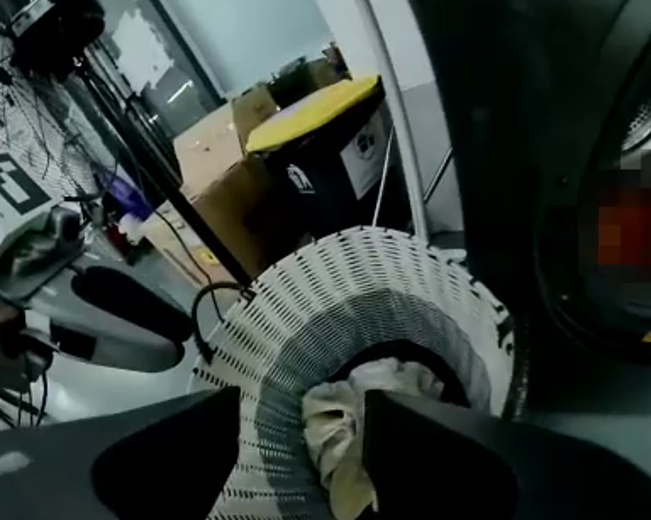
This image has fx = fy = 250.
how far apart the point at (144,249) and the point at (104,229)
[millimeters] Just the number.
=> 514
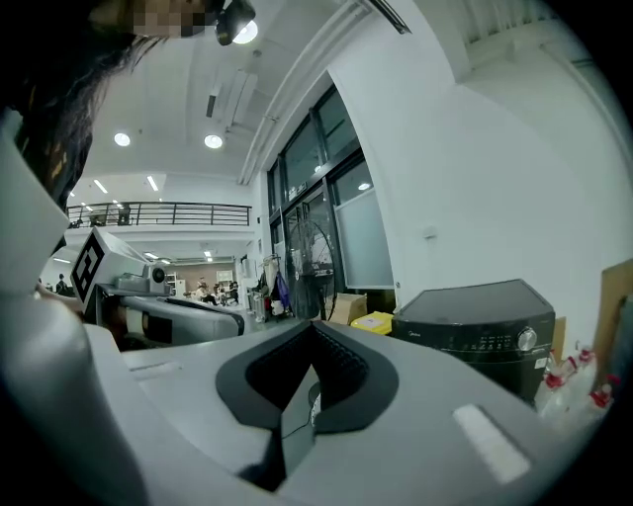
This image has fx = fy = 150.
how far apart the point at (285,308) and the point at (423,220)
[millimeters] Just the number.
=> 2980
